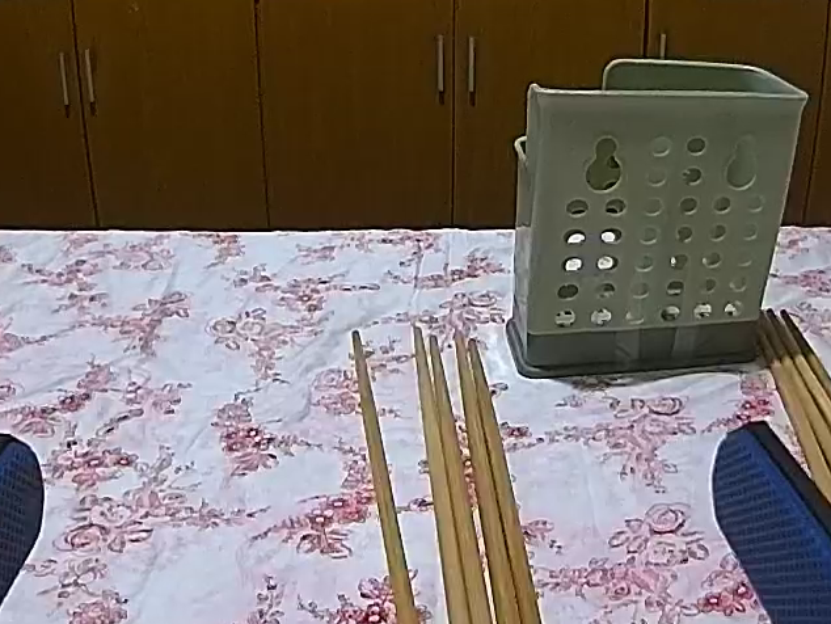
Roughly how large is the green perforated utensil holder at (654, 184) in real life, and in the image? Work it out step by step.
Physical span ~ 16.0 cm
Edges: (651, 370), (664, 61)
Span in the image = sqrt((664 - 651)**2 + (370 - 61)**2) = 309 px
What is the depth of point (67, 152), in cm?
164.0
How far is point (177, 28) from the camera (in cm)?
154.5
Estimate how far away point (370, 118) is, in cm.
160.4
